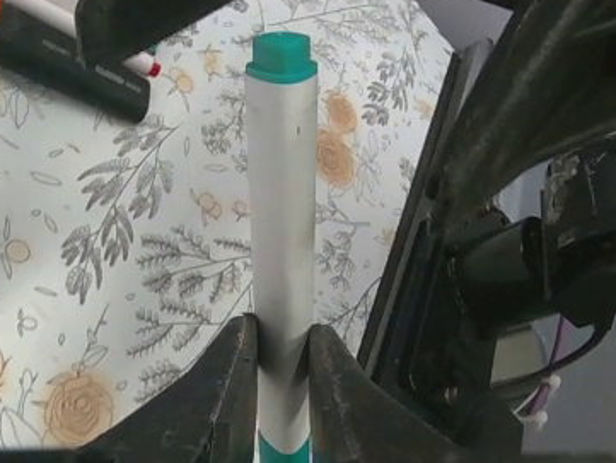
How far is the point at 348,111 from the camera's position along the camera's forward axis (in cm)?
43.6

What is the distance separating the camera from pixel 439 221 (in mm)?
103

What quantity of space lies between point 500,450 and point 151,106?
0.961 feet

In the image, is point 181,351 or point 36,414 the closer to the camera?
point 36,414

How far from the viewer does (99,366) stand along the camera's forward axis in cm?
25.4

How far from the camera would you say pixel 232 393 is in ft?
0.323

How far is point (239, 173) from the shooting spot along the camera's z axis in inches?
13.63

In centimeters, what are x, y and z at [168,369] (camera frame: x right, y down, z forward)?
(-5.8, 5.7, 27.4)

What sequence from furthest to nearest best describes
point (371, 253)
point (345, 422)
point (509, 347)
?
point (509, 347) → point (371, 253) → point (345, 422)

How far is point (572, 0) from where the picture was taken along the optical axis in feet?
0.324

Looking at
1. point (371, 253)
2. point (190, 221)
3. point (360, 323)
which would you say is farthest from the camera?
point (371, 253)

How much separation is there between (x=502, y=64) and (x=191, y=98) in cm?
26.3

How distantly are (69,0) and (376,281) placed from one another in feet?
0.717

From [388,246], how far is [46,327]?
22.4 cm

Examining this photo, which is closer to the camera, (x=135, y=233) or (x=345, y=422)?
(x=345, y=422)

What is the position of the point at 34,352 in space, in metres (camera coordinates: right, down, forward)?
(-0.099, 0.044, 0.239)

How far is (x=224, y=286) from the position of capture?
0.312m

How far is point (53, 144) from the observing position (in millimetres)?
277

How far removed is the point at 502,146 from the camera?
100 mm

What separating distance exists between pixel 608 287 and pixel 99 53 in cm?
30.2

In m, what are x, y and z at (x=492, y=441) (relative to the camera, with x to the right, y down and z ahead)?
(0.113, 0.129, 0.411)

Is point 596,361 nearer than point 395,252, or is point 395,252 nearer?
point 395,252

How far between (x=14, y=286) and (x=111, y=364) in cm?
4.7
